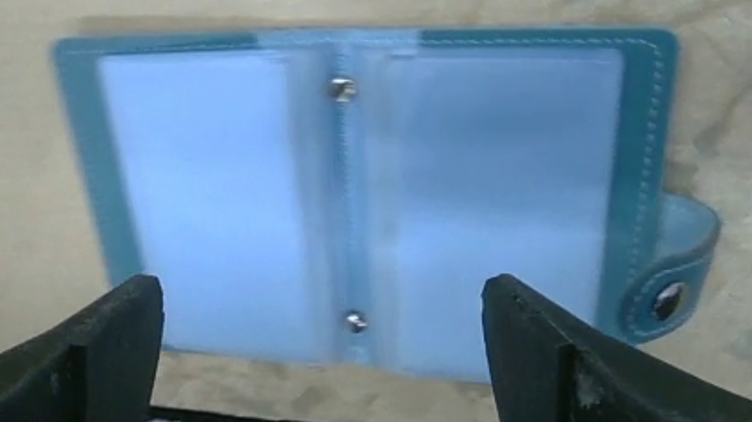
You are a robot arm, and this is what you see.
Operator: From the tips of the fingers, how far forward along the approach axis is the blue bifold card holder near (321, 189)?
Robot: Approx. 0.049 meters.
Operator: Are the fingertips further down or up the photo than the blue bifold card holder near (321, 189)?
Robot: Down.
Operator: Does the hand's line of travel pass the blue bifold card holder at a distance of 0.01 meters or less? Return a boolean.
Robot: False
